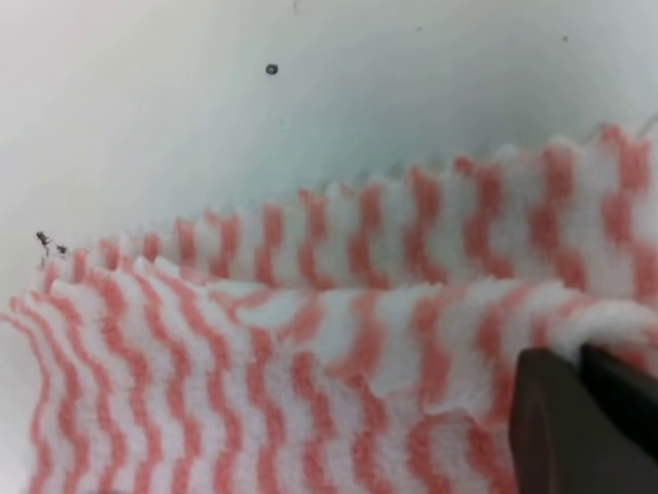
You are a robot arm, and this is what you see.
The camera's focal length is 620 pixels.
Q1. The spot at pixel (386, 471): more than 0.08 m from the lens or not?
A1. Yes.

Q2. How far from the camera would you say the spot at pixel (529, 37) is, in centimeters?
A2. 14.8 cm.

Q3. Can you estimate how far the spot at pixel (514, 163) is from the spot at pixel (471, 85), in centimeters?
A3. 2.5 cm.

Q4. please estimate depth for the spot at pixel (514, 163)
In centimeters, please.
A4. 14.0 cm.

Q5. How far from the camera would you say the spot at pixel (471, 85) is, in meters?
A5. 0.153 m.

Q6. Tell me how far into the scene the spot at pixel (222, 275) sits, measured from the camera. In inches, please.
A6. 6.8 in.

